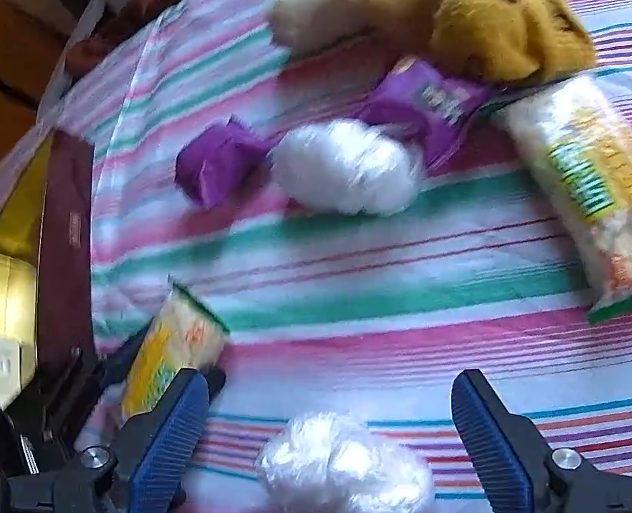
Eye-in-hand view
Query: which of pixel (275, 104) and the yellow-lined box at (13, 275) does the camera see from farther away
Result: The yellow-lined box at (13, 275).
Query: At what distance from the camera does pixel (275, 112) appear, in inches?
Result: Approximately 10.1 in.
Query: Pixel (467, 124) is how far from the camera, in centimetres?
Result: Approximately 17.3 cm.
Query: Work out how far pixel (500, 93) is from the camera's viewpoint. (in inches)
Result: Approximately 6.5 in.
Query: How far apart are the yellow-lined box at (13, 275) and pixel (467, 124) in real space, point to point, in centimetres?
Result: Approximately 58.7 cm.
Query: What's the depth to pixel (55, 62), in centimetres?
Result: Approximately 119.3 cm.
